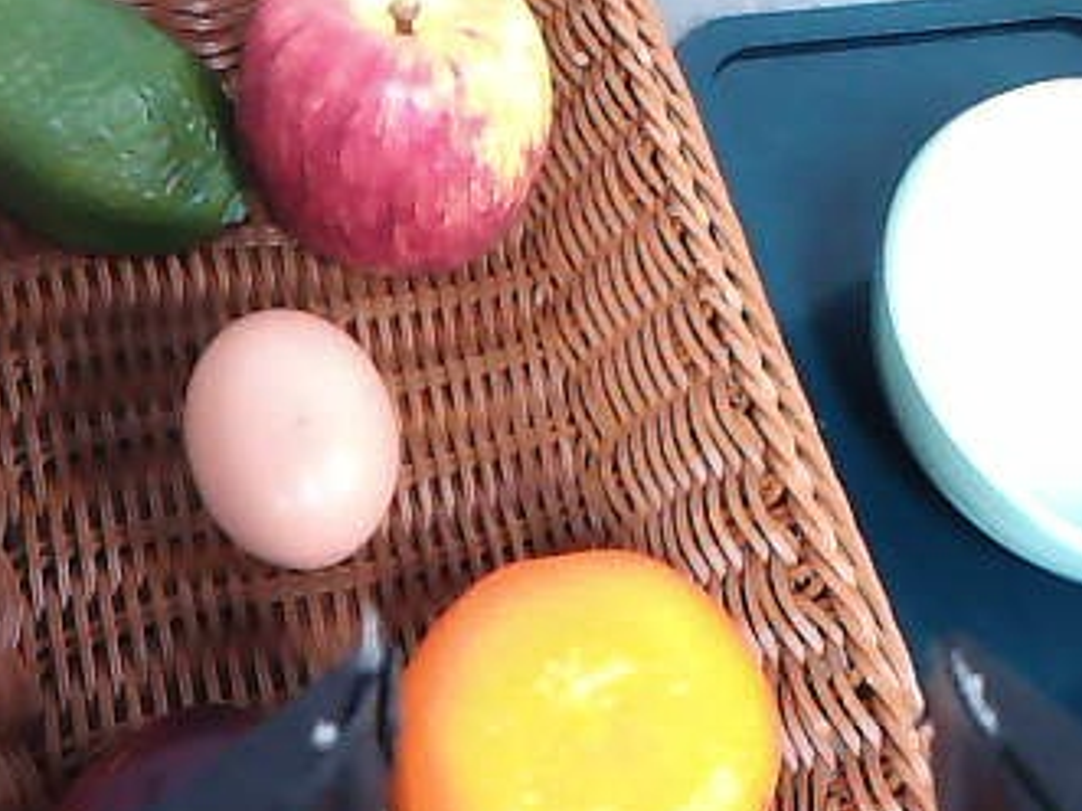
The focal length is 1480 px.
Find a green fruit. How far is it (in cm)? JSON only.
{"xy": [31, 86], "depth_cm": 31.1}
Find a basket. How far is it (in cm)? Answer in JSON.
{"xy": [8, 580], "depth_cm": 31.2}
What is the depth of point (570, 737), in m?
0.273
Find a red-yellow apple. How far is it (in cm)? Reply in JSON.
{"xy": [393, 86], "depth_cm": 31.4}
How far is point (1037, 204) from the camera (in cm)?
41.8
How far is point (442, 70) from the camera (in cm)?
31.8
